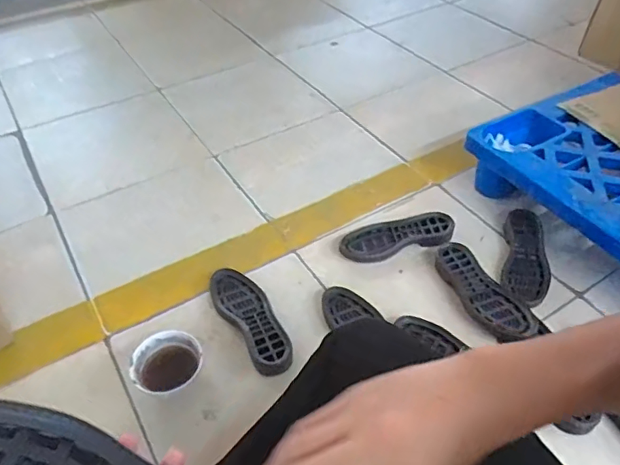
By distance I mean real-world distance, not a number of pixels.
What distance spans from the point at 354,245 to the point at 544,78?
91.9 centimetres

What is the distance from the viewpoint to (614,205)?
36.83 inches

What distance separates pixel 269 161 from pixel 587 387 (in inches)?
40.11

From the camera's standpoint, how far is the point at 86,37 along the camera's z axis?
190.1 cm

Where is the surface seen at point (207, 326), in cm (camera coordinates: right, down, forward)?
(-18.9, 17.3, 91.5)

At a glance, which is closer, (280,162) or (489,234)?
(489,234)

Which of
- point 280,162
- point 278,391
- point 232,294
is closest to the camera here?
point 278,391

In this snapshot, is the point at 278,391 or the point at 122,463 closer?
the point at 122,463

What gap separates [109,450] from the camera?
11.73 inches

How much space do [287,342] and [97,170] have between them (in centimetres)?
76.4

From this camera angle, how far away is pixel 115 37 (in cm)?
187.4

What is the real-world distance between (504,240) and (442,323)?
286 millimetres

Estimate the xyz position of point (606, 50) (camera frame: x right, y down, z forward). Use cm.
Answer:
(68.5, -42.1, 115.4)

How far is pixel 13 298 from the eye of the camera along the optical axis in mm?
957

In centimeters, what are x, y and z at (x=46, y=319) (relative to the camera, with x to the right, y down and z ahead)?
(-48.5, 16.1, 91.7)

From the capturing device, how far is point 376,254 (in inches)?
41.07

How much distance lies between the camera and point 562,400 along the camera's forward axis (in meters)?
0.305

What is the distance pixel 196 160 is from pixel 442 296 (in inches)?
28.29

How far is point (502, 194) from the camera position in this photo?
120.0 cm

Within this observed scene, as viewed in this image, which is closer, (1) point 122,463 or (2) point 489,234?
(1) point 122,463

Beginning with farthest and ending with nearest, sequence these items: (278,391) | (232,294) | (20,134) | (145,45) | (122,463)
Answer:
1. (145,45)
2. (20,134)
3. (232,294)
4. (278,391)
5. (122,463)

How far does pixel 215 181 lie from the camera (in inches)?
49.08

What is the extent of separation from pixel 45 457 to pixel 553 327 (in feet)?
2.788
